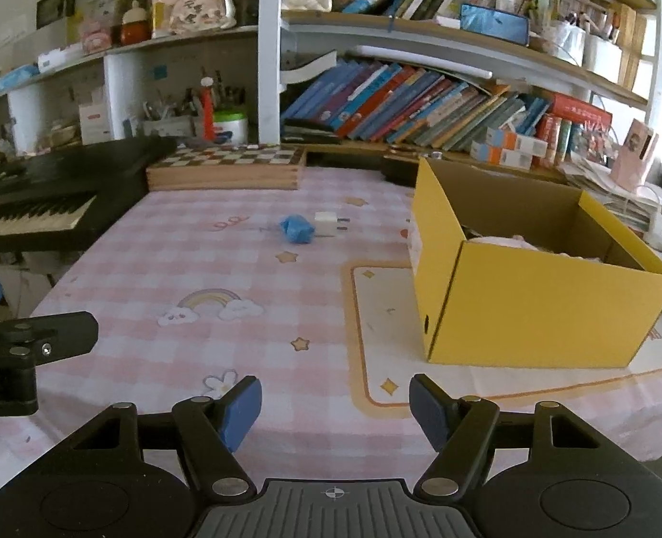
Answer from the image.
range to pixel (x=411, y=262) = 41cm
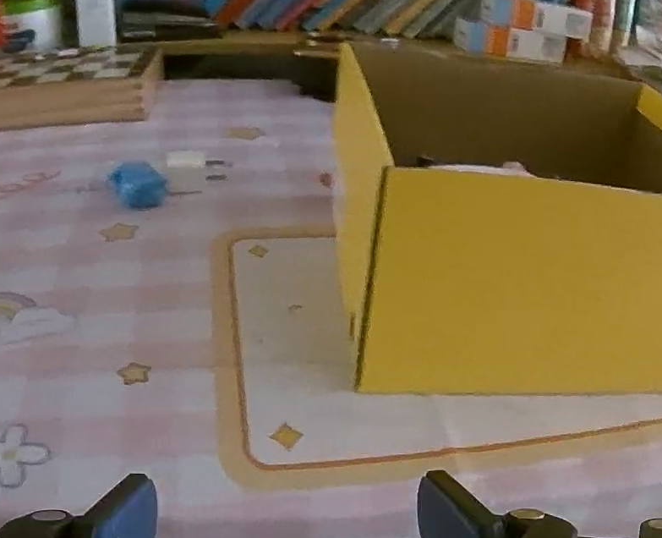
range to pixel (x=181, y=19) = 73cm
